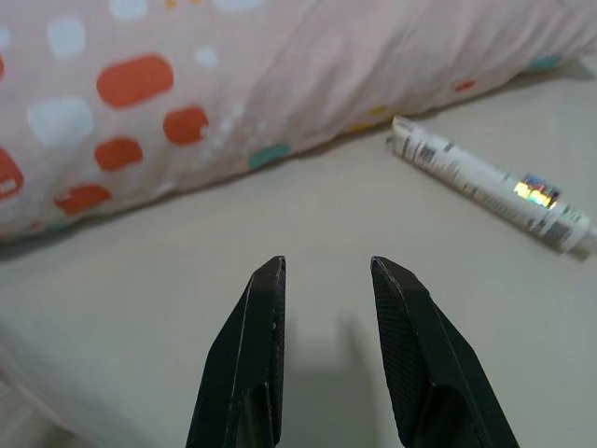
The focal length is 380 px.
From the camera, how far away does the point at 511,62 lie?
0.925 feet

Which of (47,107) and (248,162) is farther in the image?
(248,162)

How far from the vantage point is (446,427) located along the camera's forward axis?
0.227 feet

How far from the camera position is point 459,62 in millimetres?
262

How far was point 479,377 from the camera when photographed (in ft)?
0.22

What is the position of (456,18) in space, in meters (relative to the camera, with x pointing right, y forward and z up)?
(0.106, 0.250, 0.133)

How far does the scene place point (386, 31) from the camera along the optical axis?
236 mm

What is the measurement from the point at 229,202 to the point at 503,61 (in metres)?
0.22

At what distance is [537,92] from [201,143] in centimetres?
27.5

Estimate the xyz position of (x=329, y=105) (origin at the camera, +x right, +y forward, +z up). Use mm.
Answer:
(21, 238, 71)

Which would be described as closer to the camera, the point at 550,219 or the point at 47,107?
the point at 47,107

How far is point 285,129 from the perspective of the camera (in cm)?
23.5

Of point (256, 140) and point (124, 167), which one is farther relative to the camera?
point (256, 140)

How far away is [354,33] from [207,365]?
0.22 metres

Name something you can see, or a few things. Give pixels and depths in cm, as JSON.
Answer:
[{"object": "small white tube", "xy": [490, 187], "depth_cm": 23.3}]

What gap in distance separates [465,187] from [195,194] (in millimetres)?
173

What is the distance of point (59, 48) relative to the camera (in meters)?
0.19

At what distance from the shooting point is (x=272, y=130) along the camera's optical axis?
23.1 centimetres
